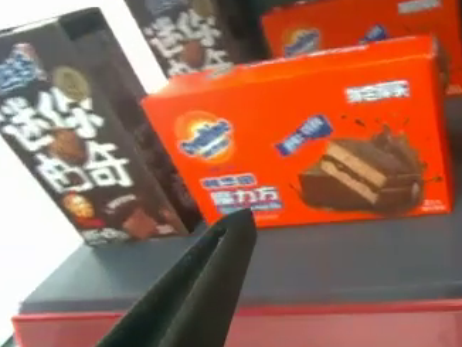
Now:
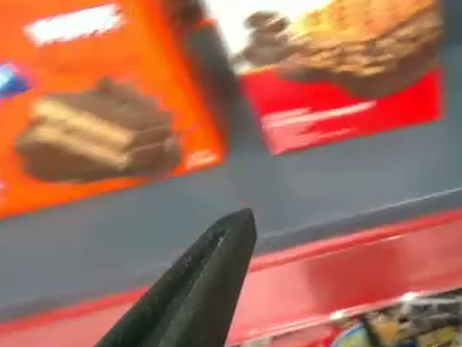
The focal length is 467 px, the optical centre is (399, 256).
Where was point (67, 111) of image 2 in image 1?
[347, 154]
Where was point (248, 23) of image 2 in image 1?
out of view
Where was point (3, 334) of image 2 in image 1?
[261, 315]
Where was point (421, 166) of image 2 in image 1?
out of view
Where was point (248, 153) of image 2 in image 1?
out of view
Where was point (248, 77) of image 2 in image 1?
out of view
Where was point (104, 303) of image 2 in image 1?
[336, 309]
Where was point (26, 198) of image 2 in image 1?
[295, 216]
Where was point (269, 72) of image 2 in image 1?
out of view
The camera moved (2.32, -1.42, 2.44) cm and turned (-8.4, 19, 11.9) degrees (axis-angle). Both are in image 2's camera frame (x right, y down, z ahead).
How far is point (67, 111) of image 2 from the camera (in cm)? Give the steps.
In image 1: (347, 154)
Lens distortion: too large to triangulate
Depth ≈ 21.6 cm
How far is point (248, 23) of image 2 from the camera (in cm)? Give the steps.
In image 1: out of view, so can't triangulate
Depth ≈ 20.2 cm
